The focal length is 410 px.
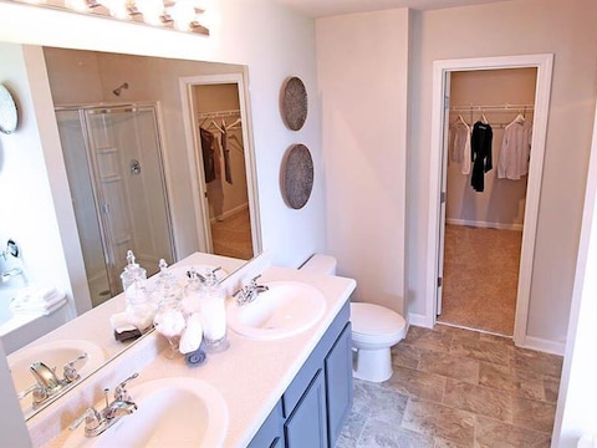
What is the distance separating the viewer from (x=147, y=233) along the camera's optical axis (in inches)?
66.9

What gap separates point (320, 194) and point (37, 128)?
2.07 metres

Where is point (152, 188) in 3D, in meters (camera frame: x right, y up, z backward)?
(-0.59, 0.14, -1.73)

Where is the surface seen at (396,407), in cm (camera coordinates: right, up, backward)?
(59, -111, -245)

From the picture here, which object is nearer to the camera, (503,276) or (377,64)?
(377,64)

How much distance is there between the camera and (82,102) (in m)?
1.41

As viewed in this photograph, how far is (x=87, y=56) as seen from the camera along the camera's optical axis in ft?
4.63

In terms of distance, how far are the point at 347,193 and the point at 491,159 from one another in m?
2.92

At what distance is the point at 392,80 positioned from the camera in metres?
2.67

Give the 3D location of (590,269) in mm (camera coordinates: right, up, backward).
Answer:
(1084, -169, -1448)

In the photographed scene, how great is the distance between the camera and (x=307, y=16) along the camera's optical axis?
2709mm

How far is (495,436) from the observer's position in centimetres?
217

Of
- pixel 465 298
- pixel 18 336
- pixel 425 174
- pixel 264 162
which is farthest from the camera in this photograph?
pixel 465 298

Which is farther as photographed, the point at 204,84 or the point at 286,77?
the point at 286,77

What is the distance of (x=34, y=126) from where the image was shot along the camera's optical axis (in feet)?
4.11

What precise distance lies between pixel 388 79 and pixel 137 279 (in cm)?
198

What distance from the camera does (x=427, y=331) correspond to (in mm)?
3207

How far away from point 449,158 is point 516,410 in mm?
3573

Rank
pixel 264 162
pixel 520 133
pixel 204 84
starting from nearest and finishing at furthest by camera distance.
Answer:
pixel 204 84
pixel 264 162
pixel 520 133

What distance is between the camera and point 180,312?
1.61m

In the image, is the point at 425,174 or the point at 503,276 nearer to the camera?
the point at 425,174

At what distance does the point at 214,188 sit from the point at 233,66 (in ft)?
2.01

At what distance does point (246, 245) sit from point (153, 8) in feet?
3.87
